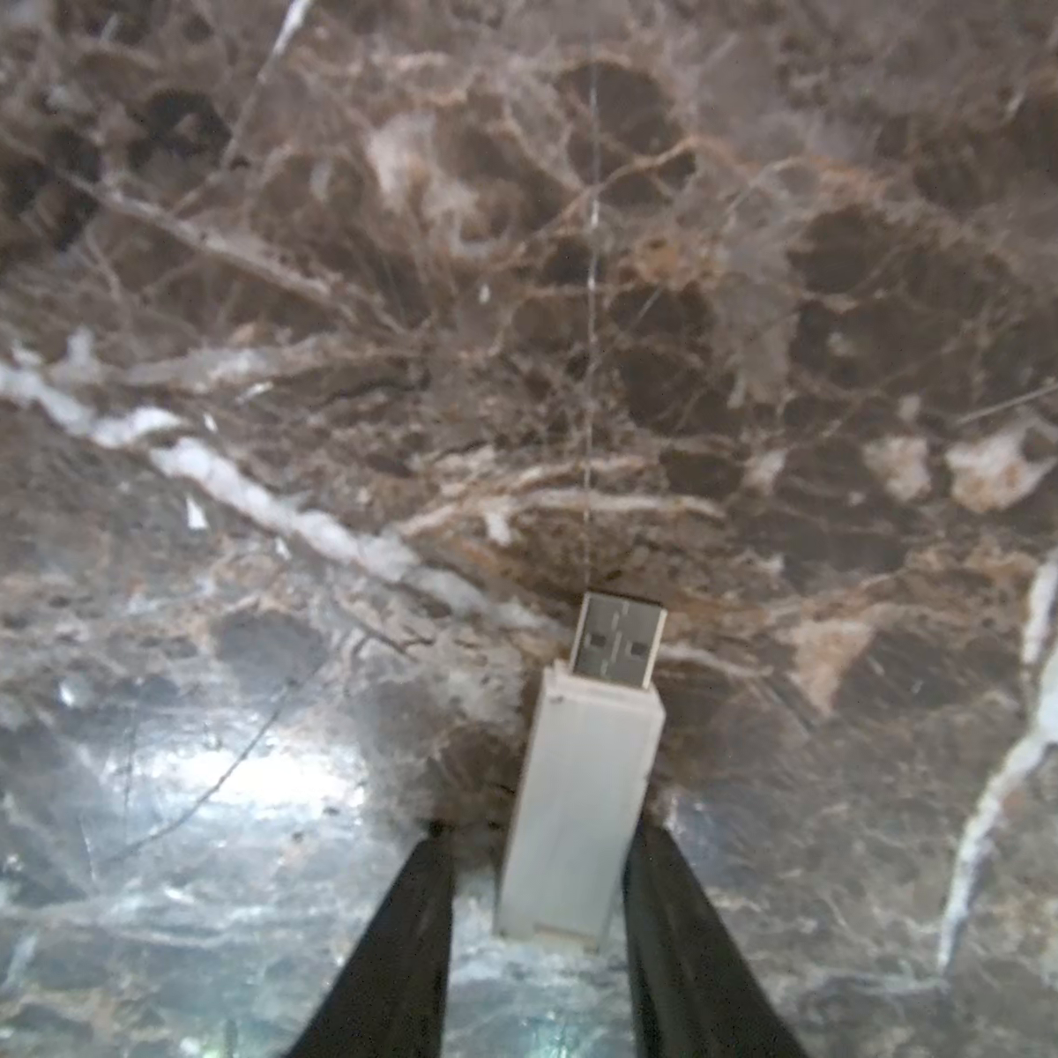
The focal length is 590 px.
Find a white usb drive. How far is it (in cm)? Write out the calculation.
Location: (600, 707)
Opposite edges: (551, 940), (624, 598)
Size in the image = sqrt((624 - 551)**2 + (940 - 598)**2) = 350 px
Real size ~ 5.1 cm
Depth = focal length * real size / size in the image = 590 * 5.1 / 350 = 8.6 cm
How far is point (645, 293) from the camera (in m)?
0.081
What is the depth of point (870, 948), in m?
0.104
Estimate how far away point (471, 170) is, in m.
0.078
